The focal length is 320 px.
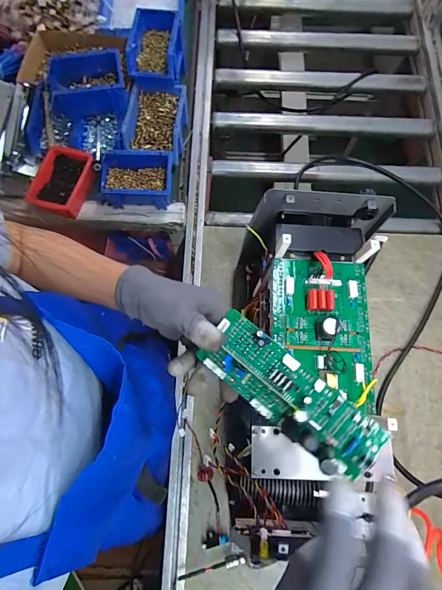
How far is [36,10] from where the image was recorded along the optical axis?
34.01 inches

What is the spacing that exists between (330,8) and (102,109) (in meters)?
0.794

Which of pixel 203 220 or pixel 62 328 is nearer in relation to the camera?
pixel 62 328

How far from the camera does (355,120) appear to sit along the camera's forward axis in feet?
2.886

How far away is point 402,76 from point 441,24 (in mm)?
233

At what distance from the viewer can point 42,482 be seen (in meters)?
0.234

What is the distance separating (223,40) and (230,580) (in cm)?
130.9

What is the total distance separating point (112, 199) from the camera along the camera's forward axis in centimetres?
72.4

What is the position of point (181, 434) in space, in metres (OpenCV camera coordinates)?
(-0.075, 0.267, 0.620)

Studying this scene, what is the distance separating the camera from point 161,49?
0.758 meters

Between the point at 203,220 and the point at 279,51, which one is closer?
the point at 203,220

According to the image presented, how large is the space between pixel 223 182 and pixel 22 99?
0.526 metres

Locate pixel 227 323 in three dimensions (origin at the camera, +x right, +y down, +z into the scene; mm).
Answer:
(6, 28, 314)

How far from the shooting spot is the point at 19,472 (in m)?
0.216

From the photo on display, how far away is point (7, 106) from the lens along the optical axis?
0.734 meters

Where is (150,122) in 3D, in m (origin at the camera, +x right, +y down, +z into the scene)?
(-0.163, -0.399, 0.751)

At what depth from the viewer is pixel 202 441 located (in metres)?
0.613

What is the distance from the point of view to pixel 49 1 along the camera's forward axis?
0.870 meters

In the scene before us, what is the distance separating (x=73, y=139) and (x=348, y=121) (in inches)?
27.72

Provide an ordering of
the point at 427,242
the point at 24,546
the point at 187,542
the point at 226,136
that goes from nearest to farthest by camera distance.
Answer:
1. the point at 24,546
2. the point at 187,542
3. the point at 427,242
4. the point at 226,136

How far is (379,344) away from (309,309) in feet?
1.070

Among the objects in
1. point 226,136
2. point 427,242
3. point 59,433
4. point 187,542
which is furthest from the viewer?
point 226,136

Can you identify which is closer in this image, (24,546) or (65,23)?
(24,546)
